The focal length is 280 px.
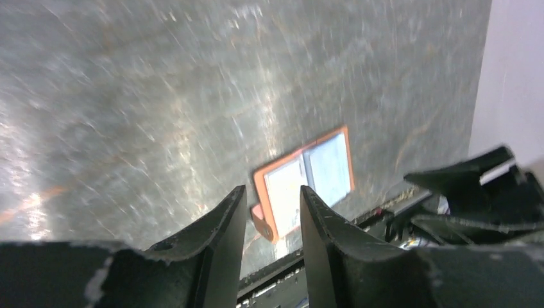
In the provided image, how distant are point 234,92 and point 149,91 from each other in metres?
0.081

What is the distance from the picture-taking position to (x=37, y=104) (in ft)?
0.633

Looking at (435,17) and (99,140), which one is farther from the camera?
(435,17)

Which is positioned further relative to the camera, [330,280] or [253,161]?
[253,161]

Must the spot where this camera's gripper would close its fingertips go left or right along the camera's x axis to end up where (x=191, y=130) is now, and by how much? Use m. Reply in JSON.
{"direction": "left", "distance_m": 0.079}

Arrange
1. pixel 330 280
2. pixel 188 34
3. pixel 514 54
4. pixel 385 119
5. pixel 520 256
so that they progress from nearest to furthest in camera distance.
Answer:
pixel 520 256 → pixel 330 280 → pixel 188 34 → pixel 385 119 → pixel 514 54

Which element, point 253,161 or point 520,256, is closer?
point 520,256

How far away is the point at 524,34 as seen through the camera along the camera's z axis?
0.596 metres

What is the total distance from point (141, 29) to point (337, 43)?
230 mm

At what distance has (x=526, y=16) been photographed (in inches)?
23.10

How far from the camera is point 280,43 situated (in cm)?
30.1

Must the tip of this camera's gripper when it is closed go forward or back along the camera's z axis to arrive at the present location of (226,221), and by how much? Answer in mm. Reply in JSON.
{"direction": "back", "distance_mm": 57}

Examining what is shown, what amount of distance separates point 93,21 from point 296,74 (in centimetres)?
19.8

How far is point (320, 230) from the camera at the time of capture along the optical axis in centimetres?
8.5

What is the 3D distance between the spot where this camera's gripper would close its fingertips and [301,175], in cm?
20.5

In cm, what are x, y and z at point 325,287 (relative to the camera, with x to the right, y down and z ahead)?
(1.3, 3.4, 7.1)

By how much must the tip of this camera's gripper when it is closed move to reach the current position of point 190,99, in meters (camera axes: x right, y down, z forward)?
(-0.077, -0.070, 0.107)

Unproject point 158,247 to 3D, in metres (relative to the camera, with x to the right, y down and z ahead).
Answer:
(-0.030, 0.023, 0.069)

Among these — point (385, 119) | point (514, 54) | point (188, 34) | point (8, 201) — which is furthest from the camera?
point (514, 54)

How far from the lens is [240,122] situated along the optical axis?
29.3 cm

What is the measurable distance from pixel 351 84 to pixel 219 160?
21.6 cm

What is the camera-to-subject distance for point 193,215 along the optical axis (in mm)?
284

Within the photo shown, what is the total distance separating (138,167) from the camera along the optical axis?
242mm

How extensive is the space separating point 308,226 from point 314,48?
0.278m

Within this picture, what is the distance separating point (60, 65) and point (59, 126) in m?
0.044

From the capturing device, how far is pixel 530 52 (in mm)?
595

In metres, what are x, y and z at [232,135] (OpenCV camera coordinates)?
(-0.046, -0.021, 0.290)
